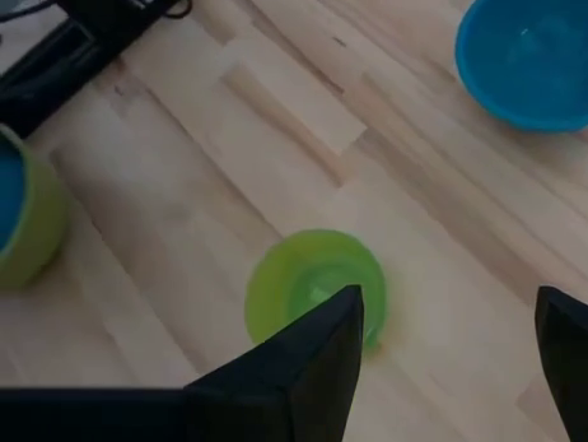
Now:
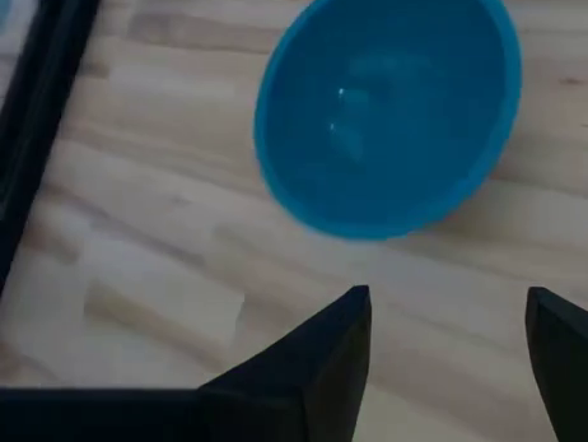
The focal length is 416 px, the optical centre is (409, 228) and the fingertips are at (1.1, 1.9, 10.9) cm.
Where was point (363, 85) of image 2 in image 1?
[539, 35]
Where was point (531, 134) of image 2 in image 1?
out of view
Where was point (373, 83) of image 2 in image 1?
[546, 37]
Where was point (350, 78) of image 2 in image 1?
[535, 26]
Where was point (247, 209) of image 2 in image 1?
[396, 73]
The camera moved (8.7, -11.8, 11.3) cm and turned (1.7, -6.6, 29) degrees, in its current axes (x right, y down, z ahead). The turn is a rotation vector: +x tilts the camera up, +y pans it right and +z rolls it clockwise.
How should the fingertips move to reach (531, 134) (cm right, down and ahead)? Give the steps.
Same point in image 1: out of view, so can't triangulate
Depth by eye ≈ 24.6 cm
Right of the camera = (x − centre x) × depth ÷ focal length = (531 − 409) × 24.6 ÷ 416 = 7.2 cm
Down from the camera = (y − centre y) × depth ÷ focal length = (134 − 228) × 24.6 ÷ 416 = -5.6 cm
From the fingertips = (right, down, depth) − fingertips = (7.2, -5.6, 24.6) − (1.1, 1.9, 10.9) = (6.1, -7.5, 13.7) cm
If I closed now, would that point be between the fingertips? no
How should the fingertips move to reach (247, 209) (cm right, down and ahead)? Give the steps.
Same point in image 1: (396, 73)
Lens distortion: small
Corrected for the turn = (396, 73) rotated by (-1.7, 6.6, -29) degrees = (372, 101)
Parallax in x = 372 − 247 = 125 px
Pixels from centre = 372 − 409 = -37 px
Depth = (focal length × move right − pixels from centre × move ahead) ÷ parallax = (416 × 8.7 − (-37) × 11.3) ÷ 125 = (3619.2 − (-418.1)) ÷ 125 = 4037.3 ÷ 125 = 32.3 cm
Right of the camera = (x − centre x) × depth ÷ focal length = (247 − 409) × 32.3 ÷ 416 = -12.6 cm
Down from the camera = (y − centre y) × depth ÷ focal length = (209 − 228) × 32.3 ÷ 416 = -1.5 cm
From the fingertips = (right, down, depth) − fingertips = (-12.6, -1.5, 32.3) − (1.1, 1.9, 10.9) = (-13.7, -3.4, 21.4) cm
If I closed now, would that point be between the fingertips? no
